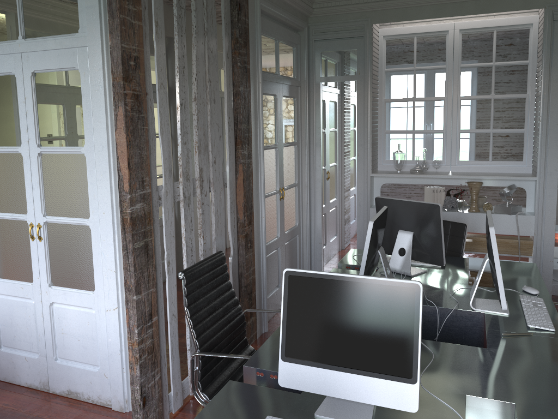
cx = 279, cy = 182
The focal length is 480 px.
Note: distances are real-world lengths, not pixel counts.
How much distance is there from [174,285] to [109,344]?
1.80 feet

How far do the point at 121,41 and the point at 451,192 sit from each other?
274 inches

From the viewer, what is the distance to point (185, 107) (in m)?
2.92

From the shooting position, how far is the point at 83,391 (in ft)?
10.0

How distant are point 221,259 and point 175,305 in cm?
47

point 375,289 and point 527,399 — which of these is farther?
point 527,399

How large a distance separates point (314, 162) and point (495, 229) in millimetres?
1853

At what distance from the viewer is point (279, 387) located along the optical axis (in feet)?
6.44

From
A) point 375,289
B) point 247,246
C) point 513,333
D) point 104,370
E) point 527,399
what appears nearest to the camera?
point 375,289

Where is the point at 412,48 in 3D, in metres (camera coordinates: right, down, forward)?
(1.36, -1.35, 4.89)

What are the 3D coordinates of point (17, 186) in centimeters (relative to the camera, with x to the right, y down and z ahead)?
(-167, 3, 307)

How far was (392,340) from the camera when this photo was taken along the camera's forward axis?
158 cm

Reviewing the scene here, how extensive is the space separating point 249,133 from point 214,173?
537mm

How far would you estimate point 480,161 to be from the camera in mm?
4767

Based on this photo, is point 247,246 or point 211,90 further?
point 247,246

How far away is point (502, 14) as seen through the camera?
460 cm

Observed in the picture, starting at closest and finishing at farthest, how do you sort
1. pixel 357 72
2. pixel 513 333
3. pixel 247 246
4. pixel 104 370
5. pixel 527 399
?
pixel 527 399
pixel 513 333
pixel 104 370
pixel 247 246
pixel 357 72

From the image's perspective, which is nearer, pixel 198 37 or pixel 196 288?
pixel 196 288

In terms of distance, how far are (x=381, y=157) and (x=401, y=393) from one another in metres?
3.74

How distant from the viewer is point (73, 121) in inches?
112

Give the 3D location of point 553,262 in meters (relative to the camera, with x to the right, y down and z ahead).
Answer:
(2.59, 0.75, 4.54)

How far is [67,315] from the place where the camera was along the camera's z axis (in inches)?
120

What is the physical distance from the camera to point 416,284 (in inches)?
61.6
